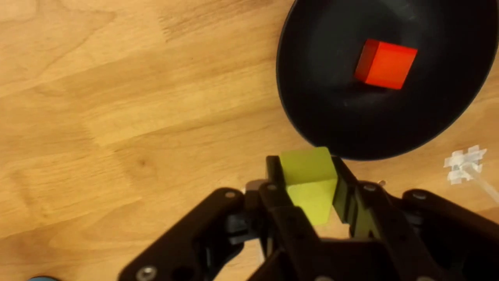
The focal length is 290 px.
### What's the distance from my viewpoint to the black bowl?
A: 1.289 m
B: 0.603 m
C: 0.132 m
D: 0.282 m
D

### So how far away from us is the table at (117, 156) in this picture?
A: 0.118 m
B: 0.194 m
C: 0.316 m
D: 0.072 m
C

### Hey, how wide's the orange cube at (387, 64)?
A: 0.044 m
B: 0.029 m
A

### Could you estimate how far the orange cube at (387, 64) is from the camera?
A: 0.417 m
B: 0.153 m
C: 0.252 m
C

